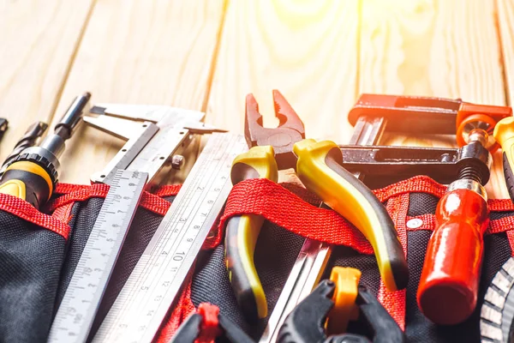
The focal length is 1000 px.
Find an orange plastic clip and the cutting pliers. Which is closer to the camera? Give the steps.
Orange plastic clip: pixel (343, 298), depth ≈ 59.7 cm
Cutting pliers: pixel (316, 181), depth ≈ 68.5 cm
Compare the depths: 59.7 < 68.5
Closer: orange plastic clip
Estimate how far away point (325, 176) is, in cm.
67.8
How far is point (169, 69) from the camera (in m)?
0.91
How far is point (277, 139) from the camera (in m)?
0.74
